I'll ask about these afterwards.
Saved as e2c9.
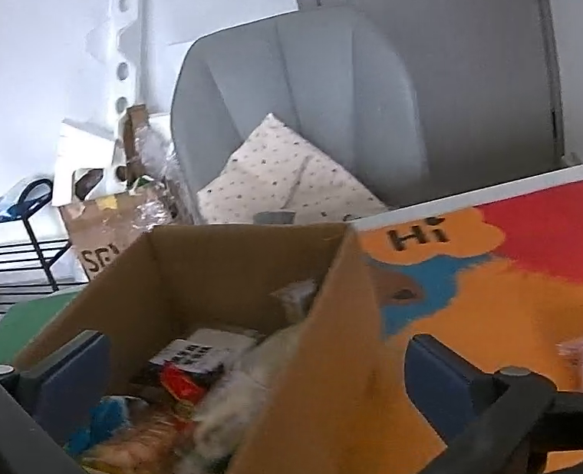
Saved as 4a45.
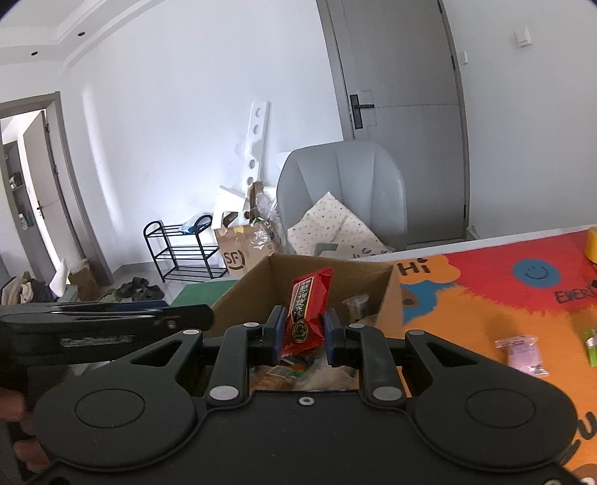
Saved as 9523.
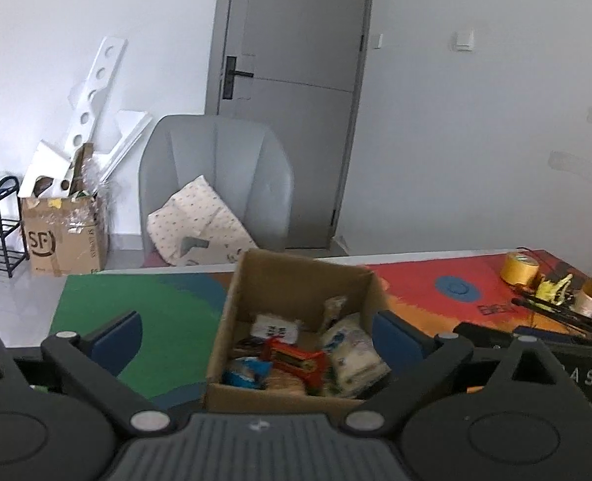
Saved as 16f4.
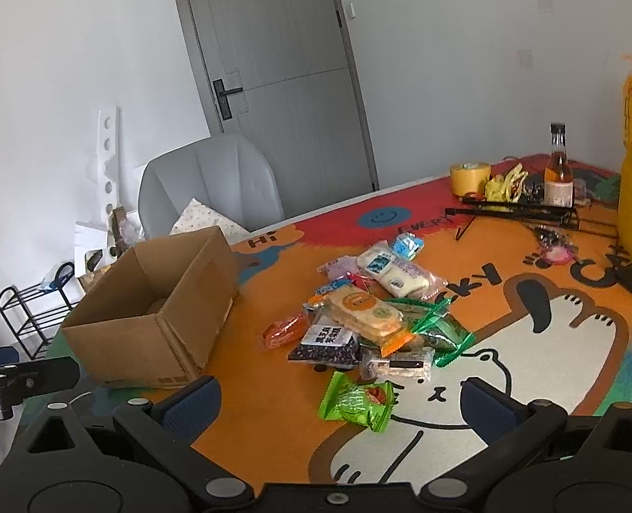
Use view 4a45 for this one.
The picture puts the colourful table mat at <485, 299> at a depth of 32.3 cm.
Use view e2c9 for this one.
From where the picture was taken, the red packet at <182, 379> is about 32.5 cm away.
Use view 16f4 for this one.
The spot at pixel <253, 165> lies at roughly 119.2 cm from the camera.
